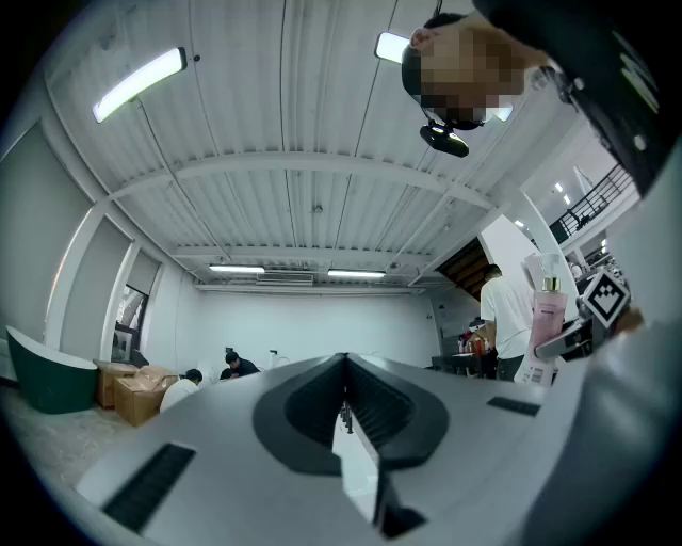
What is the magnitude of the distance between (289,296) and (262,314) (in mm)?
788

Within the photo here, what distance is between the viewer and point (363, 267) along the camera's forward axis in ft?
11.880

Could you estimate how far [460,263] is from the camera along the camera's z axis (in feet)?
10.005

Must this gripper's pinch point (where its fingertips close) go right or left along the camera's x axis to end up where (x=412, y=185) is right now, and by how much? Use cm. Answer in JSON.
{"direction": "right", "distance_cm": 74.7}

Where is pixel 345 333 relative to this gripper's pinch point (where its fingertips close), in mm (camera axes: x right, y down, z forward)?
(97, 1391, 3701)

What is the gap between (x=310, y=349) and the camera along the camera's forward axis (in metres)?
3.534

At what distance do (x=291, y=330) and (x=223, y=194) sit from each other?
3.098m

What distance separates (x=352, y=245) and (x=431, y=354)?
12.099 feet

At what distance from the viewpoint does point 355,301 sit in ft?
13.802

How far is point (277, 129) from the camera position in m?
1.104

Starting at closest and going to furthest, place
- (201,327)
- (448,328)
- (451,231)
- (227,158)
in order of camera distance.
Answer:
(227,158)
(451,231)
(201,327)
(448,328)

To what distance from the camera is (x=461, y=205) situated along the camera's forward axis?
1.948 metres

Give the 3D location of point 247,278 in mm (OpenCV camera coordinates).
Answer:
(-2301, 111, 3640)

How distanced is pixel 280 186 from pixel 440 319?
5006 millimetres

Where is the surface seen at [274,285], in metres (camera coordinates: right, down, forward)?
(-1.571, 0.257, 3.612)

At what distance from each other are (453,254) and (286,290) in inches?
144.42

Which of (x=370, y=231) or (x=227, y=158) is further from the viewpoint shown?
(x=370, y=231)

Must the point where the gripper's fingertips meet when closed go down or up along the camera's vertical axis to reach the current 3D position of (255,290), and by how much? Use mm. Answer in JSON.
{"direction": "down", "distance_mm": 333}

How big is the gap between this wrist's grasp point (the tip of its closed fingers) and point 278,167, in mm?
1682

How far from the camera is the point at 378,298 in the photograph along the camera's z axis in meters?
4.339

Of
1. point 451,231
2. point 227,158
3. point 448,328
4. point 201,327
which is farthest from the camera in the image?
point 448,328

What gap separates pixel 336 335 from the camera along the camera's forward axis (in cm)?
376.0

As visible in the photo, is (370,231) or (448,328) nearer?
(370,231)

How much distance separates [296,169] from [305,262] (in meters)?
2.192

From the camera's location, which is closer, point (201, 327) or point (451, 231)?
point (451, 231)

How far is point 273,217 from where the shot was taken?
2.114 m

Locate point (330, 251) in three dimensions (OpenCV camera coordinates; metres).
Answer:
(-0.190, -0.416, 2.862)
